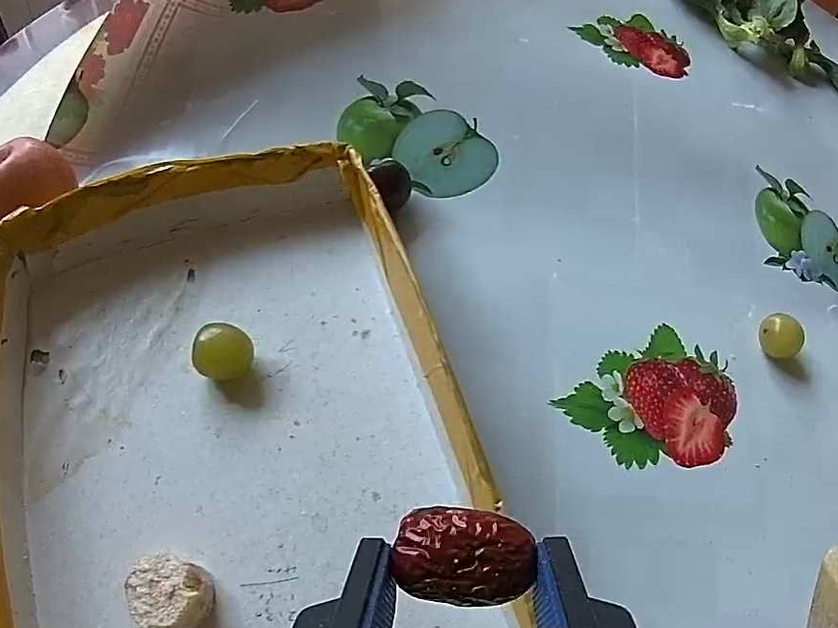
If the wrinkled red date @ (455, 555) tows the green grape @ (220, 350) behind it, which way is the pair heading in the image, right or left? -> right
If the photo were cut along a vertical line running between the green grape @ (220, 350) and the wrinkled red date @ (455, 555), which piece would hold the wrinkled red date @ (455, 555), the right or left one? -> right
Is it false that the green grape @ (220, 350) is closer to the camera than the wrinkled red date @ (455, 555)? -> yes
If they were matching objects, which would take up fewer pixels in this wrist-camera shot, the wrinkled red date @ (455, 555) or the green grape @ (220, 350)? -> the green grape
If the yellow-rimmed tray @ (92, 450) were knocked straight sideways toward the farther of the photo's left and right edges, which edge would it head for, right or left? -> right
